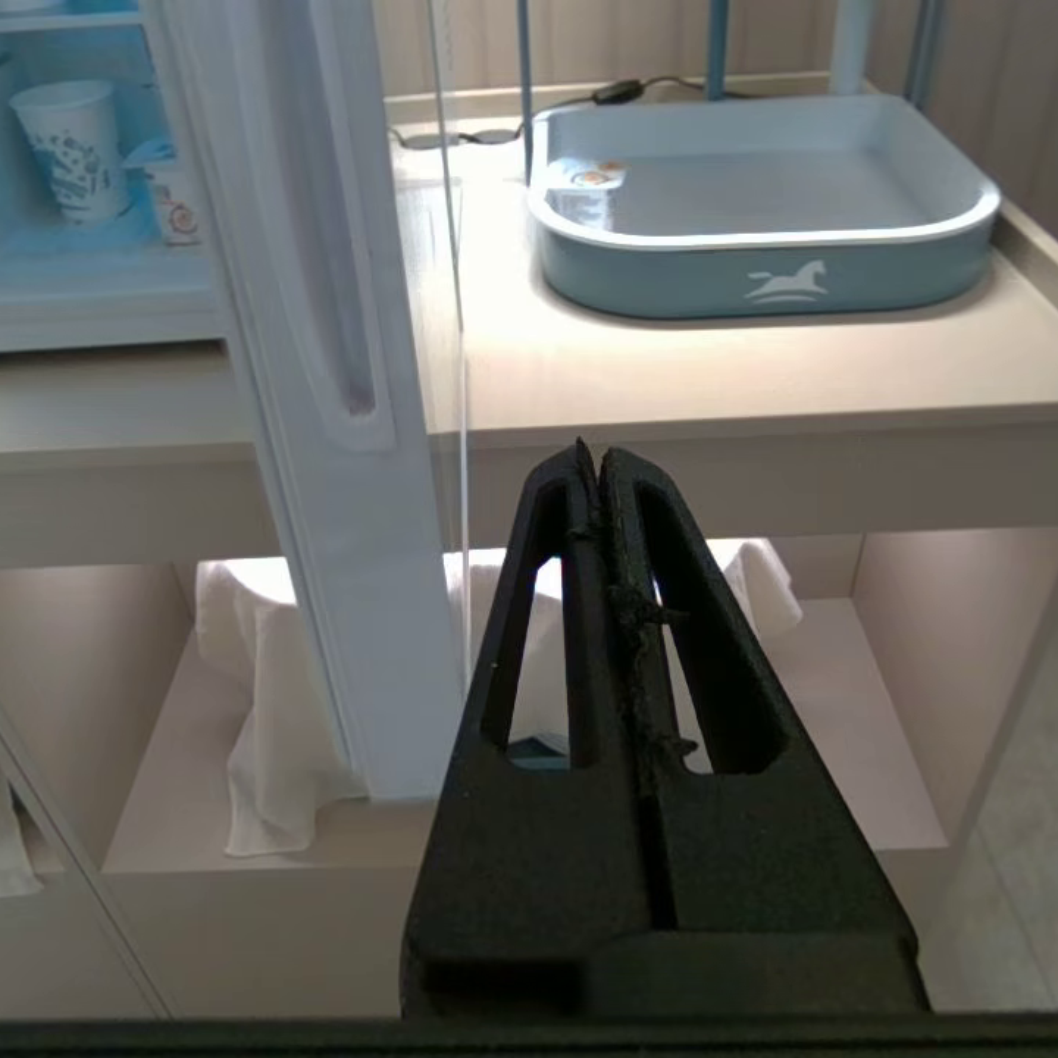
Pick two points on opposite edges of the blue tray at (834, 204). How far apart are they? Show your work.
Actual size ≈ 33.7 cm
Edge pixels: (528, 216), (1000, 198)
Size in pixels = sqrt((1000 - 528)^2 + (216 - 198)^2) = 472 px
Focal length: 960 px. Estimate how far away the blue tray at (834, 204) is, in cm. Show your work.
Depth = focal length * actual size / size in pixels = 960 * 33.7 / 472 = 68.5 cm
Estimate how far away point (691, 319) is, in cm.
68.0
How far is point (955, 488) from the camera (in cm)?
62.3
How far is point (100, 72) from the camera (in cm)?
73.3
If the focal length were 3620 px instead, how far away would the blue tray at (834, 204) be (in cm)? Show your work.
Depth = focal length * actual size / size in pixels = 3620 * 33.7 / 472 = 258.5 cm
